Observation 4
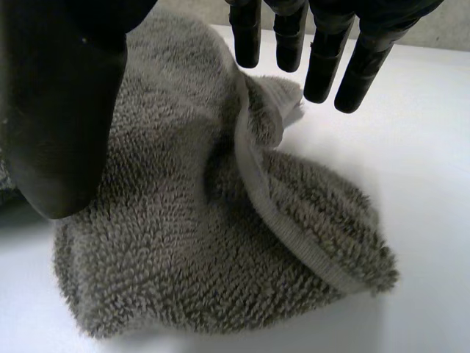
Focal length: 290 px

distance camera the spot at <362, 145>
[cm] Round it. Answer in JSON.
{"answer_cm": 29}
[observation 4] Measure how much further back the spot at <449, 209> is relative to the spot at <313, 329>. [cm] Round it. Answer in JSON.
{"answer_cm": 6}
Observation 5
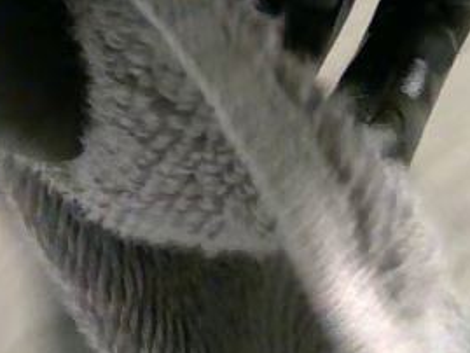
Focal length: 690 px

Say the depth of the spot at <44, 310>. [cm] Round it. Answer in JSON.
{"answer_cm": 69}
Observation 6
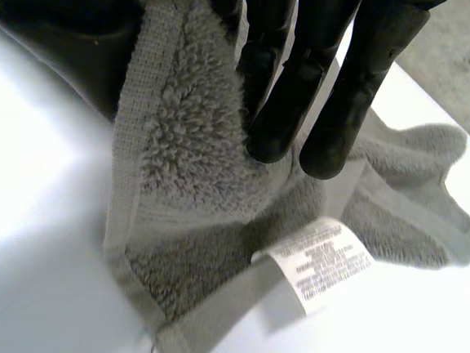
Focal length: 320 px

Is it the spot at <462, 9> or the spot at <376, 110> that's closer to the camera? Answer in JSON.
{"answer": "spot at <376, 110>"}
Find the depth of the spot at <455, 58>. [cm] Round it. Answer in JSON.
{"answer_cm": 56}
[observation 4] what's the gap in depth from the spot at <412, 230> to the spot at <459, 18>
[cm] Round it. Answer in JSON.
{"answer_cm": 33}
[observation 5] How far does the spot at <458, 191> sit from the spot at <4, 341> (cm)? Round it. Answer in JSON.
{"answer_cm": 47}
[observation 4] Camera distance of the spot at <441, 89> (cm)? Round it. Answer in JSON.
{"answer_cm": 38}
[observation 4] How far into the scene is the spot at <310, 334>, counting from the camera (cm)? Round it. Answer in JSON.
{"answer_cm": 17}
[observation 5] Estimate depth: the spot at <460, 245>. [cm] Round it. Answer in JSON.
{"answer_cm": 60}
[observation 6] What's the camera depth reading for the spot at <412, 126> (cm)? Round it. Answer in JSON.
{"answer_cm": 45}
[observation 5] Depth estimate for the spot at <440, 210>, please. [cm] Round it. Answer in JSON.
{"answer_cm": 62}
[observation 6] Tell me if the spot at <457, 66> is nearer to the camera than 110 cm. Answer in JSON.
{"answer": true}
